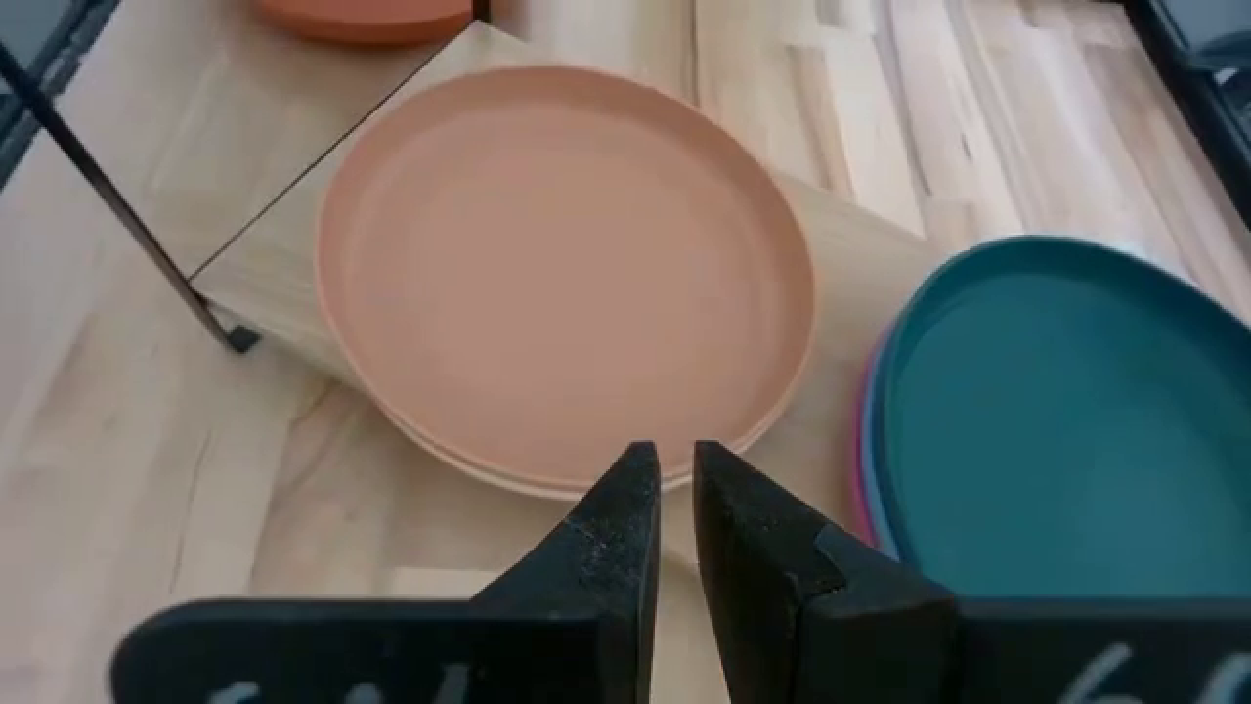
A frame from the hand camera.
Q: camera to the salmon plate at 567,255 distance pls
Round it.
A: approximately 26 cm
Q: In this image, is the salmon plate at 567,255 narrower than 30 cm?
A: yes
